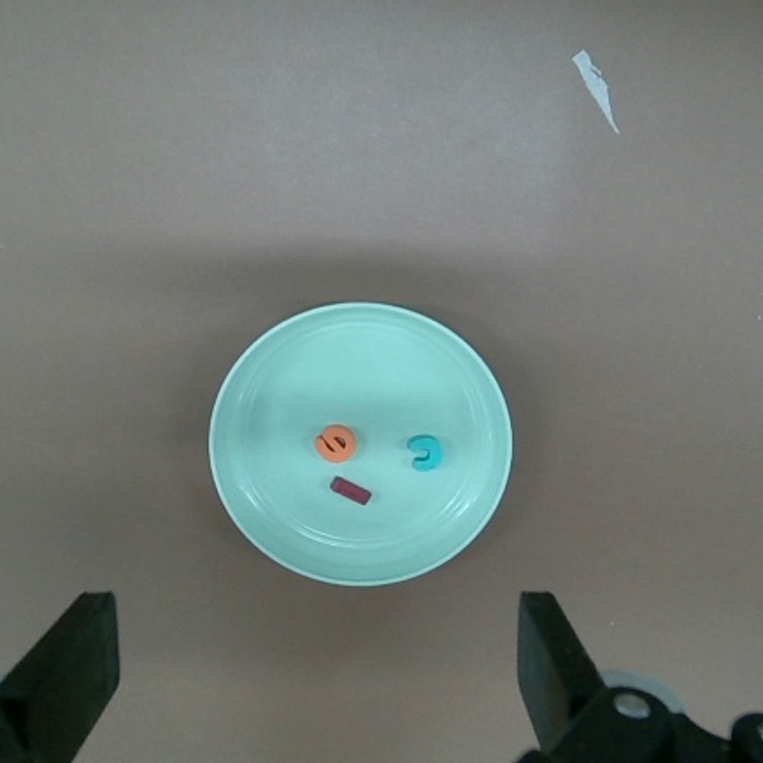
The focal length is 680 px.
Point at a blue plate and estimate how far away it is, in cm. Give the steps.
Location: (379, 369)
Edges: (209, 444), (511, 444)
Span in the image = 511 - 209 = 302 px
True span ≈ 19.8 cm
Depth = focal length × true span / span in the image = 680 × 19.8 / 302 = 44.6 cm
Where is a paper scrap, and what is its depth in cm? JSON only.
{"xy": [581, 60], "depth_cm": 41.3}
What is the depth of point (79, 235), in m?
0.44
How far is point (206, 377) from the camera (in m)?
0.46
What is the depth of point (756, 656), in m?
0.51
